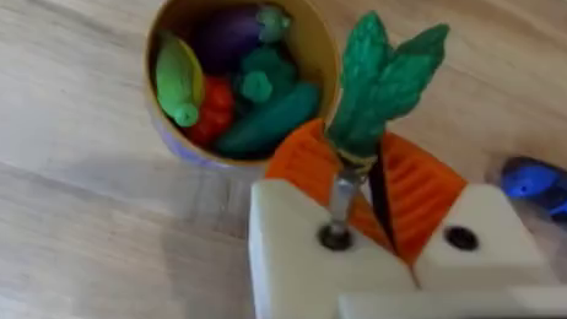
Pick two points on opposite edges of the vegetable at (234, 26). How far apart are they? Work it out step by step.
Actual span: about 3.9 cm
Edge pixels: (223, 10), (250, 50)
Span in the image = sqrt((250 - 223)^2 + (50 - 10)^2) = 48 px
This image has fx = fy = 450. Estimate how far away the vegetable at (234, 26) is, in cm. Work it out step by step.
Distance = focal length * actual span / span in the image = 450 * 3.9 / 48 = 36.6 cm
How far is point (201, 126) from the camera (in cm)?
34.9
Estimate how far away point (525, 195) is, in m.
0.466
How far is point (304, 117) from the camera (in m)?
0.348
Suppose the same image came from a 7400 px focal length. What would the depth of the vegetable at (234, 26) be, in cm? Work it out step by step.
Distance = focal length * actual span / span in the image = 7400 * 3.9 / 48 = 601.2 cm
